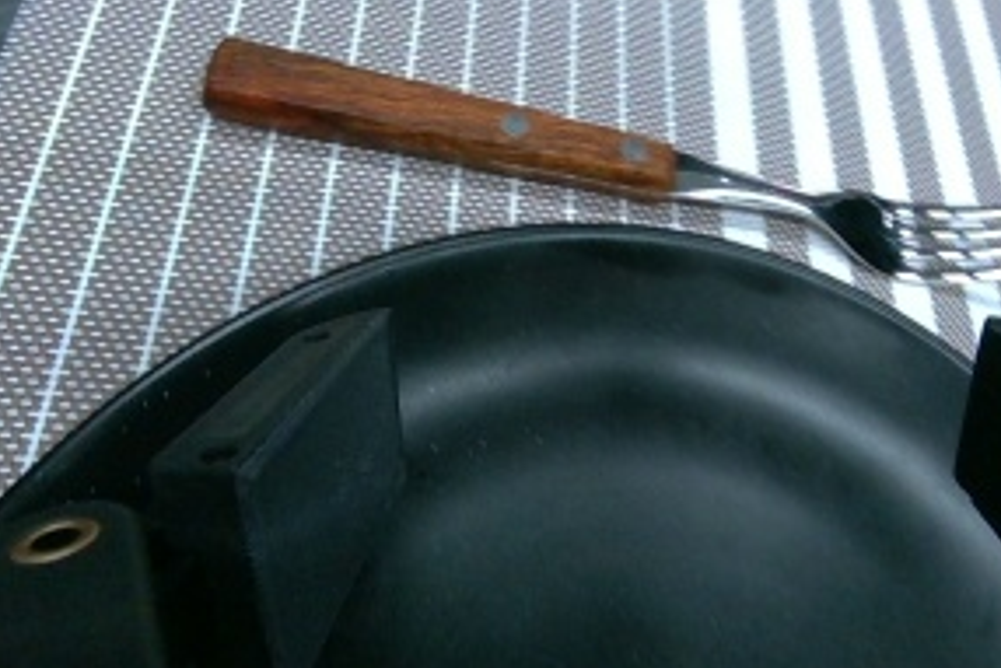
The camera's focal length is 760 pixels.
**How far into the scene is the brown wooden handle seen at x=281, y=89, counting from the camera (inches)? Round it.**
6 inches

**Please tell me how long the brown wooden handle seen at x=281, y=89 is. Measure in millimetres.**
97 millimetres

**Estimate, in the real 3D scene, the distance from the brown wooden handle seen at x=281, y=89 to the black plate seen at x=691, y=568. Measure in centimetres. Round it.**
12 centimetres

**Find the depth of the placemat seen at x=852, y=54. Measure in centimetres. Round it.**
22 centimetres

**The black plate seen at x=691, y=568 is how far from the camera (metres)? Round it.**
0.14 metres

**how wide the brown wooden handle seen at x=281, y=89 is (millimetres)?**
16 millimetres

